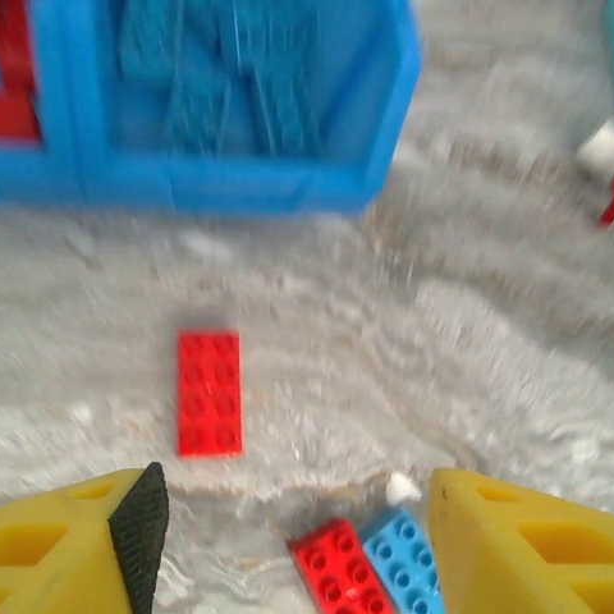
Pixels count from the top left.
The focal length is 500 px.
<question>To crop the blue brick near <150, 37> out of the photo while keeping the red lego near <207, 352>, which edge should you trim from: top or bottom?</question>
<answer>top</answer>
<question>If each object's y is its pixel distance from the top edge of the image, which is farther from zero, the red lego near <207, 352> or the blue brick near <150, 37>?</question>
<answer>the red lego</answer>
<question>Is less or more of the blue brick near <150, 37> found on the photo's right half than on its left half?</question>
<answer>less</answer>
